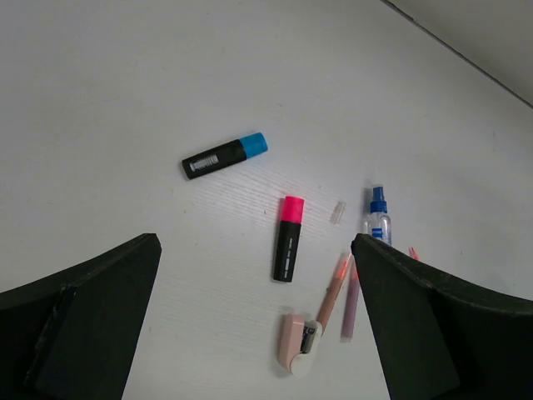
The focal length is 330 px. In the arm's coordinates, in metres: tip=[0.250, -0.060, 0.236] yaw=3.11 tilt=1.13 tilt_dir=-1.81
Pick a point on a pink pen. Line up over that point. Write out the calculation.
Pink pen: at (348, 322)
Going straight down, the gripper lands at: (179, 258)
Error right in the image ≈ 0.221 m
Error up in the image ≈ -0.081 m
Image right, in the arm's axes = (cos(yaw), sin(yaw)) = (cos(3.11), sin(3.11)) = (-1.000, 0.032)
Image up, in the arm's axes = (-sin(yaw), cos(yaw)) = (-0.032, -1.000)
Move = error right * image right + error up * image up = 0.221 * (-1.000, 0.032) + (-0.081) * (-0.032, -1.000) = (-0.218, 0.088) m
Target = tip + move = (0.250, -0.060) + (-0.218, 0.088) = (0.032, 0.028) m
Length of the move = sqrt((-0.218)^2 + 0.088^2) = 0.235 m
Lined up to begin with (within 0.02 m)? 0.235 >= 0.02, so no
